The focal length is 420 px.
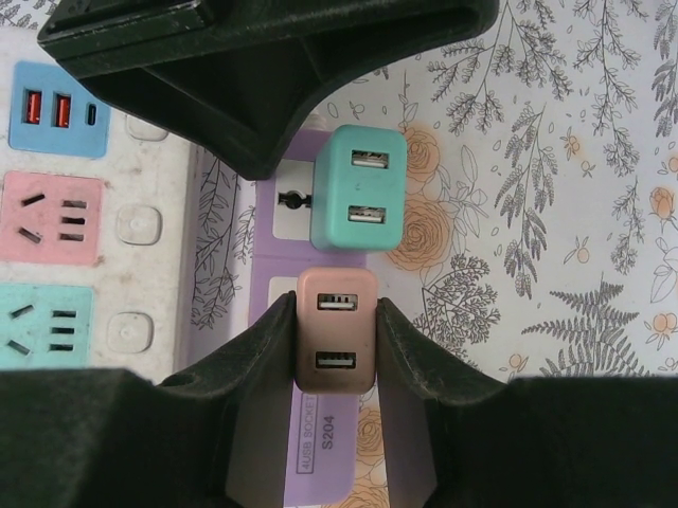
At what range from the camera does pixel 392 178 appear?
136mm

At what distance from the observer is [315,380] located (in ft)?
0.42

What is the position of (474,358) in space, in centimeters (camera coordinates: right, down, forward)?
(7.1, 5.7, 22.3)

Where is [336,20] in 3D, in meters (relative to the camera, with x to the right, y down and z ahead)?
(-0.001, -0.041, 0.073)

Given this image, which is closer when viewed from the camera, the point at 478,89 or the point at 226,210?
the point at 226,210

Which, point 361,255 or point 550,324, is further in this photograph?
point 550,324

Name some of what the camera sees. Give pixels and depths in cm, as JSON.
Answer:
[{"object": "purple socket strip", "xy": [337, 478], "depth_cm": 17.6}]

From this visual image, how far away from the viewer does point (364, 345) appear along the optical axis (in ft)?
0.43

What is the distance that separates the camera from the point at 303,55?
3.99 inches

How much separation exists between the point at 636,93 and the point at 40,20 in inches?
12.65

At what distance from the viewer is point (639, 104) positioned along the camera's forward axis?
0.826 ft

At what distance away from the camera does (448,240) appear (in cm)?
22.2

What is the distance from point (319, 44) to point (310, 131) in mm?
89

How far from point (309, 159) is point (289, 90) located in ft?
0.21

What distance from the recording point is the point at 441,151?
0.22 meters

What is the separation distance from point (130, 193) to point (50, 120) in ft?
0.13

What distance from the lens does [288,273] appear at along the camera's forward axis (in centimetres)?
17.3

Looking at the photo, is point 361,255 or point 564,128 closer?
point 361,255
